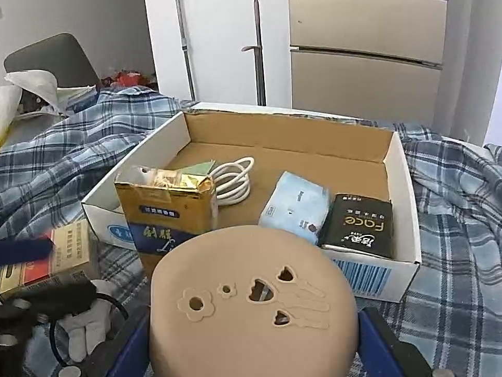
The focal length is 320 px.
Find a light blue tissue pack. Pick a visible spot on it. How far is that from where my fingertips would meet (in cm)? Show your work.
Where the fingertips would meet: pixel (255, 313), depth ≈ 12.9 cm
Light blue tissue pack: pixel (296, 208), depth ≈ 21.6 cm
Ahead = object depth − fingertip depth = 21.6 − 12.9 = 8.7 cm
Right of the fingertips ≈ 2.8 cm
Down from the fingertips ≈ -4.8 cm
Straight-line distance = √(ahead² + right² + down²) = √(8.7² + 2.8² + (-4.8)²) = 10.3 cm
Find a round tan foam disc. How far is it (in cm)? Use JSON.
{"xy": [255, 316], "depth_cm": 10.7}
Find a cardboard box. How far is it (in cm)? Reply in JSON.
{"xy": [74, 262], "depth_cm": 20.1}
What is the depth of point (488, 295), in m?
0.181
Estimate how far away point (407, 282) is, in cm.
17.6
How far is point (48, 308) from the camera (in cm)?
13.0
